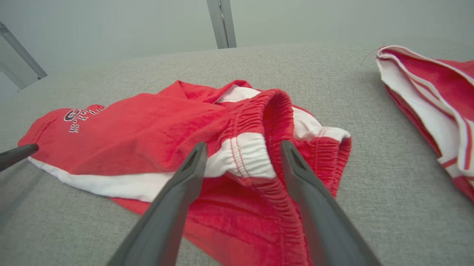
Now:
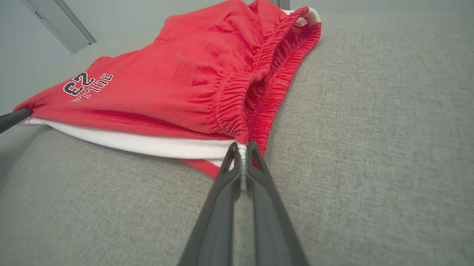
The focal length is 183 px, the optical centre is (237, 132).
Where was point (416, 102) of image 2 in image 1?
[309, 79]
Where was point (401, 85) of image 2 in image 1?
[302, 73]
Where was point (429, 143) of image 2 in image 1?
[315, 94]
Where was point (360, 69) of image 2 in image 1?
[281, 68]
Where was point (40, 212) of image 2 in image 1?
[52, 183]
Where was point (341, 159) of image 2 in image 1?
hidden
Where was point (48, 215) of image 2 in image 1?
[62, 182]
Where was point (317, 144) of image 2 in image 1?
hidden
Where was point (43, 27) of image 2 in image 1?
out of view
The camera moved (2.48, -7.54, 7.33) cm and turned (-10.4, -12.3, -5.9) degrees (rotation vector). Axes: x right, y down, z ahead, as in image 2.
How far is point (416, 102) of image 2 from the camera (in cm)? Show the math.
Same point in image 1: (309, 79)
Lens distortion: too large to triangulate
Estimated depth ~ 12.5 cm
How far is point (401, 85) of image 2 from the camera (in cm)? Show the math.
Same point in image 1: (302, 73)
Lens distortion: small
Corrected for the turn = (302, 73) rotated by (10.4, 12.3, 5.9) degrees = (368, 35)
Disparity in y = 35 - 85 = -50 px
Pixels from centre = 35 - 132 = -97 px
Depth = (focal length * move down - pixels from centre * move ahead) / disparity = (183 * (-7.54) - (-97) * 7.33) / (-50) = (-1379.82 - (-711.01)) / (-50) = -668.81 / (-50) = 13.4 cm
